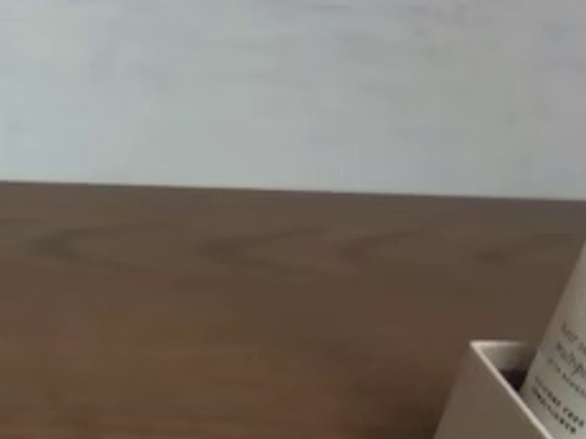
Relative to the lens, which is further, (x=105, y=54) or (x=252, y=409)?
(x=105, y=54)

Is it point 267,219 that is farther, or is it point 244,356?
point 267,219

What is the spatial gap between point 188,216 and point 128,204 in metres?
0.05

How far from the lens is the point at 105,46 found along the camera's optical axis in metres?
0.58

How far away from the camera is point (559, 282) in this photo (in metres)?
0.61

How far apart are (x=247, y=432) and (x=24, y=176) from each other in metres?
0.31

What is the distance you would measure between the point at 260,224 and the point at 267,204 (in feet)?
0.13

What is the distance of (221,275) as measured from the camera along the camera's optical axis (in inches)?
20.73

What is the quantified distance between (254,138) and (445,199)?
6.74 inches

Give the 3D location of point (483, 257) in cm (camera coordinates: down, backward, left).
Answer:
(2.9, -62.5, -12.8)

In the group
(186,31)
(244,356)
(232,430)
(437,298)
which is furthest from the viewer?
(186,31)

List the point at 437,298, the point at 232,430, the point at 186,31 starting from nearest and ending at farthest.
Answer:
the point at 232,430 < the point at 437,298 < the point at 186,31

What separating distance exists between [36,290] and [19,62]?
0.606 ft

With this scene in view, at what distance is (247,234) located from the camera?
58.9cm

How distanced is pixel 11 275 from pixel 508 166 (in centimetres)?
42.8

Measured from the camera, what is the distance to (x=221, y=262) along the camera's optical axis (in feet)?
1.77

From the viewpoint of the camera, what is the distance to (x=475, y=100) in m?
0.69

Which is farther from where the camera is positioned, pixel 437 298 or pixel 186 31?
pixel 186 31

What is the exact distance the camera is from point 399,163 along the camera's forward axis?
69.7 cm

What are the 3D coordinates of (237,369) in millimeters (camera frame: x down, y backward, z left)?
(79, -435, 30)

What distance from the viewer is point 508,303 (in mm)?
565

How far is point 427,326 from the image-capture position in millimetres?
517

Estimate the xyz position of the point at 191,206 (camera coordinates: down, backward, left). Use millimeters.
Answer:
(-9, -613, 76)
